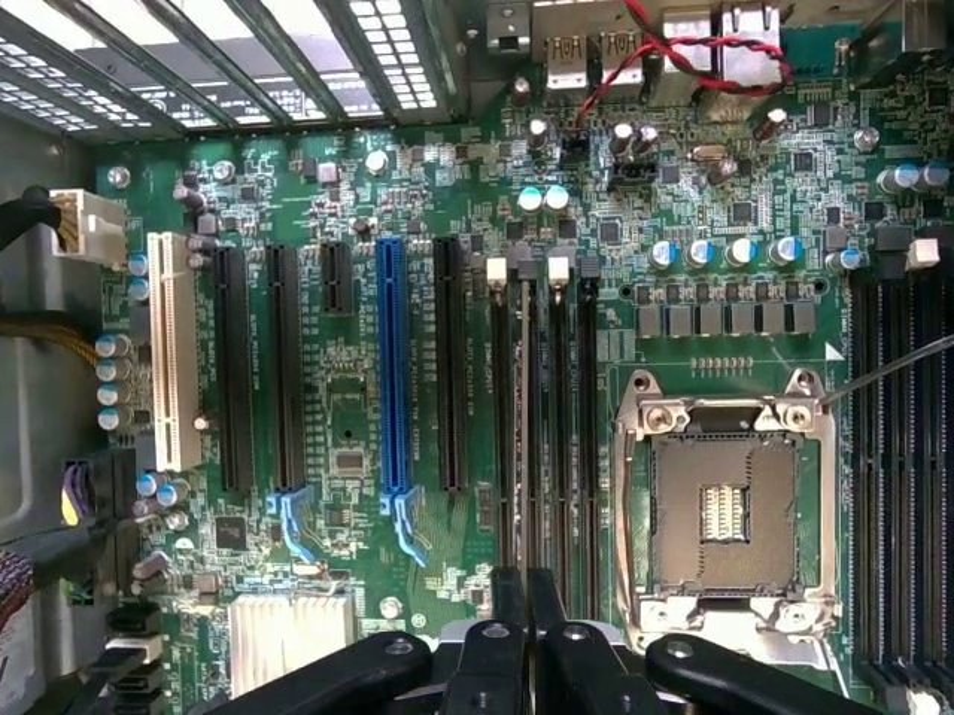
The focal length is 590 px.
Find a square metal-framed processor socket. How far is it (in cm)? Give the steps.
Location: (731, 505)
Edges: (616, 518), (836, 518)
Apparent span = 836 - 616 = 220 px
Physical span ≈ 7.7 cm
Distance = focal length * physical span / apparent span = 590 * 7.7 / 220 = 20.6 cm
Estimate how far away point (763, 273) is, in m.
0.204
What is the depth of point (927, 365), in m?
0.196
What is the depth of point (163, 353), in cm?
20.8
